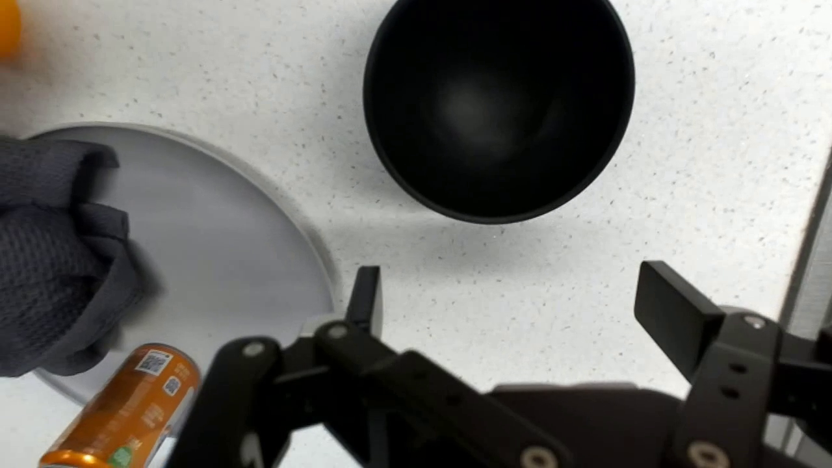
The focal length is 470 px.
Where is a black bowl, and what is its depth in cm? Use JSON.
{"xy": [501, 75], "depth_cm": 26.4}
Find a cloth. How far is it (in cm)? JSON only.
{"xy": [70, 285], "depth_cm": 29.4}
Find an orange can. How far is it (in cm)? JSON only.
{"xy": [114, 436], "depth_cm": 30.0}
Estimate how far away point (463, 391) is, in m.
0.084
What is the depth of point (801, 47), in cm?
25.4
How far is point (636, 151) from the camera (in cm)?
28.4
